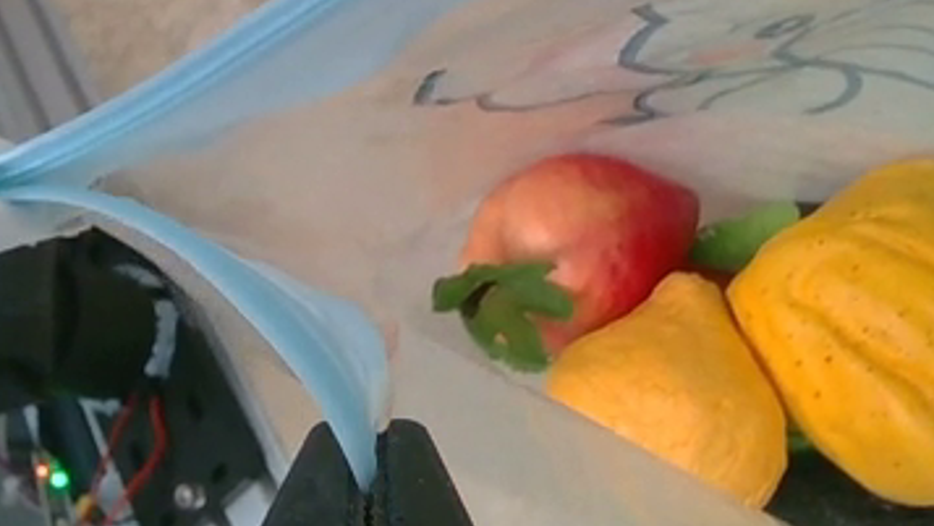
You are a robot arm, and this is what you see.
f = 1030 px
Teleop here, how wide is the yellow fruit near (668, 375) so I can set the jaws?
A: 2.7 centimetres
B: 4.4 centimetres
Answer: B: 4.4 centimetres
